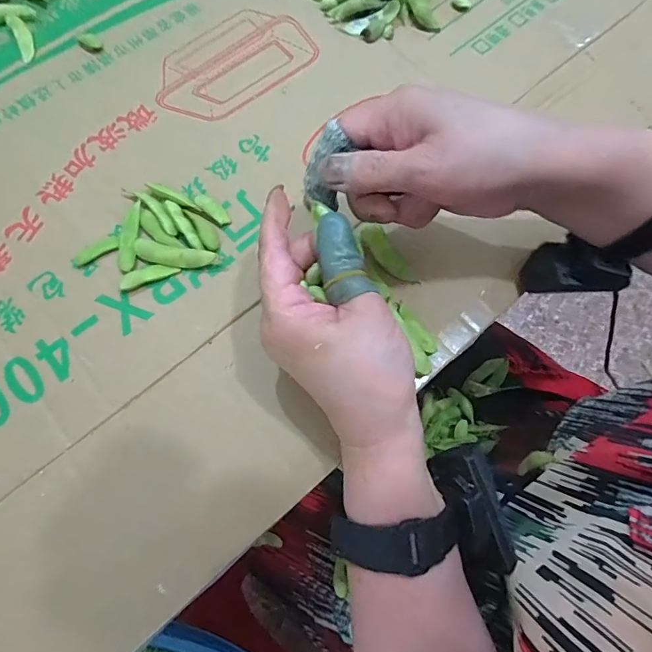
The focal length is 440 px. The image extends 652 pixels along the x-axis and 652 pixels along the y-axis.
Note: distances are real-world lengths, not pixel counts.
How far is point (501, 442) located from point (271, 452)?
0.297m

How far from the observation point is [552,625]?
200 millimetres

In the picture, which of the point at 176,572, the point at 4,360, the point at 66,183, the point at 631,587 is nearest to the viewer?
the point at 631,587

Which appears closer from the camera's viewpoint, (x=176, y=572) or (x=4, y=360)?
(x=176, y=572)

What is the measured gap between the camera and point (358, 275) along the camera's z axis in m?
0.231

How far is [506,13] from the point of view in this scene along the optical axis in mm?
391

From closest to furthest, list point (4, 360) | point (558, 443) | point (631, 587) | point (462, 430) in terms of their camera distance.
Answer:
point (631, 587) → point (4, 360) → point (558, 443) → point (462, 430)

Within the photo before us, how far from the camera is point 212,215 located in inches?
12.47

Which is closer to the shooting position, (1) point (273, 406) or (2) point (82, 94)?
(1) point (273, 406)

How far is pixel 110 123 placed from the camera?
348 millimetres

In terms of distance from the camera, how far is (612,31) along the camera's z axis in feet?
1.271

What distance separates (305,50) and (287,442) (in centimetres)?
32.5

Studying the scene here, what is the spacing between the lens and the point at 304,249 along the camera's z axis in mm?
255

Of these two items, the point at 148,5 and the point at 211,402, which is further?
the point at 148,5

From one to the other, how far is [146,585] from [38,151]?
1.051 ft

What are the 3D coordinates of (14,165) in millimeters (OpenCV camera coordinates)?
(-238, -122, 332)

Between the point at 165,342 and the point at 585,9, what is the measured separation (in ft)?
1.485

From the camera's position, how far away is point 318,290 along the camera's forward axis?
9.88 inches

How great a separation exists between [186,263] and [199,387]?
0.088 meters

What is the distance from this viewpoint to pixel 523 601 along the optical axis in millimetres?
225

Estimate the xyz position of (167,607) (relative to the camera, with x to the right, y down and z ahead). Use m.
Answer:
(-0.089, 0.158, 0.236)

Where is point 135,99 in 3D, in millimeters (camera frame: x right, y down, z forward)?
(-154, -182, 356)

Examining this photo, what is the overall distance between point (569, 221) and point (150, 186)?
280mm
